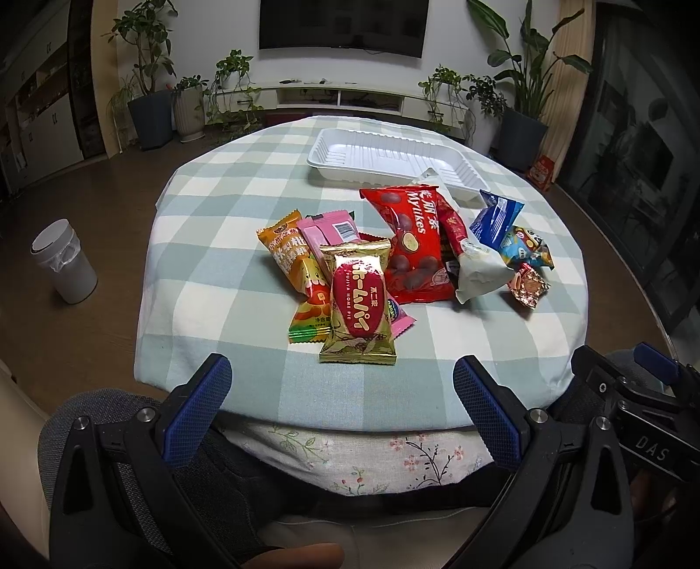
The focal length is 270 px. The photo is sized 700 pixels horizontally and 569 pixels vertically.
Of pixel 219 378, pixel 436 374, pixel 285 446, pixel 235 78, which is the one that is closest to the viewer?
pixel 219 378

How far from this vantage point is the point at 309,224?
8.71 inches

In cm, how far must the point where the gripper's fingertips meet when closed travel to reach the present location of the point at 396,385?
6.5

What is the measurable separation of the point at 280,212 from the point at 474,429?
0.29 m

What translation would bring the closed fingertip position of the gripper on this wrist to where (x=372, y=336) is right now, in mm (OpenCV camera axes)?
(20, 1, 41)

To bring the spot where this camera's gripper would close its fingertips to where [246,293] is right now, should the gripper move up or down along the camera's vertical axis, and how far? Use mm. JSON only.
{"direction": "up", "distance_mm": 24}

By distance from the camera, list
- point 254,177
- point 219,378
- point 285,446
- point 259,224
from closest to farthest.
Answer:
1. point 219,378
2. point 285,446
3. point 259,224
4. point 254,177

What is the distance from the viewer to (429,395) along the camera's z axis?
16.5 centimetres

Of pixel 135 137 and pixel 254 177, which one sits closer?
pixel 254 177

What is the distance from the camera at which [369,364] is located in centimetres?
18.0

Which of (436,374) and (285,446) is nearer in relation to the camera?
(285,446)

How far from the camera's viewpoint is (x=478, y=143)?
189.5 cm

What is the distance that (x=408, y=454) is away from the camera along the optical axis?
5.84 inches

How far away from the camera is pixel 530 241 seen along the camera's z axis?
0.856 feet

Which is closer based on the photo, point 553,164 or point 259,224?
point 259,224

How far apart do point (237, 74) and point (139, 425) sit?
7.680 feet

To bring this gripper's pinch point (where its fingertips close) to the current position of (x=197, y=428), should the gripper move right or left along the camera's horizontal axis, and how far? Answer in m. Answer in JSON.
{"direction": "left", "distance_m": 0.047}

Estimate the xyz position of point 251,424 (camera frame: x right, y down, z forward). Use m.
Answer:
(-0.062, 0.099, 0.160)

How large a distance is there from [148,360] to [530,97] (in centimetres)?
268.4

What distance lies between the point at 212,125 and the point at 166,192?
2.05 m

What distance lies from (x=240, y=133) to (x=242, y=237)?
1932mm

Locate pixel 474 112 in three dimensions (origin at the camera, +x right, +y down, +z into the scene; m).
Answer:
(1.094, -1.376, 1.700)

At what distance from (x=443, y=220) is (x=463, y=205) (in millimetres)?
163

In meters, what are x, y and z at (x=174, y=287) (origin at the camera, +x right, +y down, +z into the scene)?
(-0.156, 0.007, 0.219)

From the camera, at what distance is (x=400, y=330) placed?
0.20 meters

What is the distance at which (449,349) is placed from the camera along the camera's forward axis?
0.19 m

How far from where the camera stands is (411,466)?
0.473 ft
